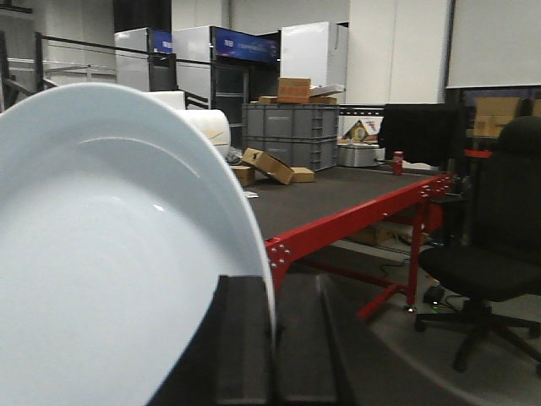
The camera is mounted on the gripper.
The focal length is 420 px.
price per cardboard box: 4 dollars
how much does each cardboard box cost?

4 dollars

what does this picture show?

a gripper's view of a pale, plate-like object up close, with a red-framed workbench, boxes and an office chair in the room behind it.

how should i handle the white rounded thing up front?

gently, by the rim

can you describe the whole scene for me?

a smooth white rounded object, which looks like a plate or dish, fills the left side up close, with dark gripper fingers at the bottom. behind it is a workshop-like room with a dark-topped, red-framed table holding cardboard boxes and grey bins. a black office chair sits on the right, and tall white and dark cabinets stand at the back.

How far away from the viewer does the plate located at x=111, y=255 sit? (Unit: centimeters) Just the number.

17

